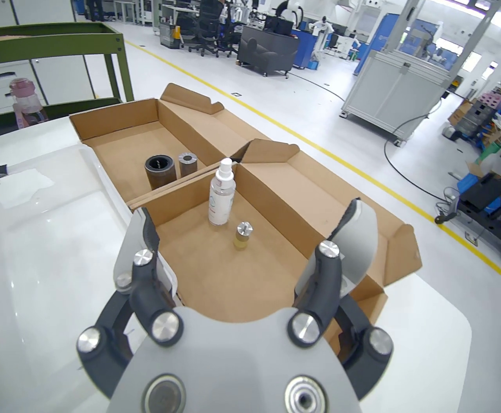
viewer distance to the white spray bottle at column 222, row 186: 28.1 cm
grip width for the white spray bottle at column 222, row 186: 3.7 cm
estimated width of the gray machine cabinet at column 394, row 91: 93.8 cm
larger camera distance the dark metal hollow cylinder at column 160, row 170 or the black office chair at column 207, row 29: the black office chair
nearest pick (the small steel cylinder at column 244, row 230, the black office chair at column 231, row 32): the small steel cylinder
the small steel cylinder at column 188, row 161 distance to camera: 38.3 cm
